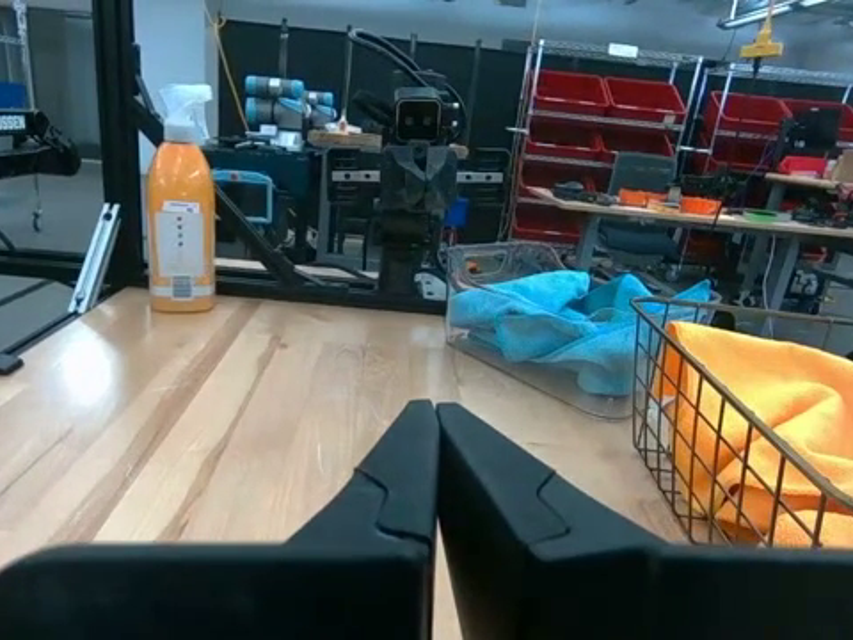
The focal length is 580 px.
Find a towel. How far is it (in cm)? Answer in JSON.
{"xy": [829, 402], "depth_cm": 37.6}
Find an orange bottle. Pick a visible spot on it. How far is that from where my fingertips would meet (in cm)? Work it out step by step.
Where the fingertips would meet: pixel (441, 421), depth ≈ 10.9 cm
Orange bottle: pixel (180, 184), depth ≈ 63.3 cm
Forward = object depth - fingertip depth = 63.3 - 10.9 = 52.4 cm
Right of the fingertips ≈ -23.7 cm
Down from the fingertips ≈ -17.1 cm
Straight-line distance = √(forward² + right² + down²) = √(52.4² + (-23.7)² + (-17.1)²) = 60.0 cm
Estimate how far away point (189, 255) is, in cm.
65.4
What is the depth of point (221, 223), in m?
0.78
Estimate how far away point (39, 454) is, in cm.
39.5
